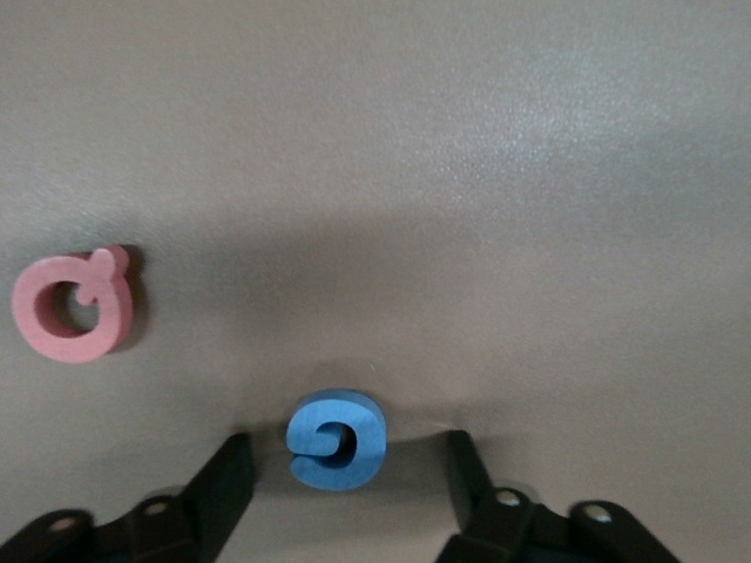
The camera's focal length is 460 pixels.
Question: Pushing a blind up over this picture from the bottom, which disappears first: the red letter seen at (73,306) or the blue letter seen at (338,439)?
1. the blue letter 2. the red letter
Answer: 1. the blue letter

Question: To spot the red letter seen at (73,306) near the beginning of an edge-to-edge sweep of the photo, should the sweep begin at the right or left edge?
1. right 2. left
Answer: 2. left

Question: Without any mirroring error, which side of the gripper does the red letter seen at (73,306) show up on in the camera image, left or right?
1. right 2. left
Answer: 2. left

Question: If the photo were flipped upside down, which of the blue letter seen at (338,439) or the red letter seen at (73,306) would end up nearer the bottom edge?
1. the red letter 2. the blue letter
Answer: 1. the red letter

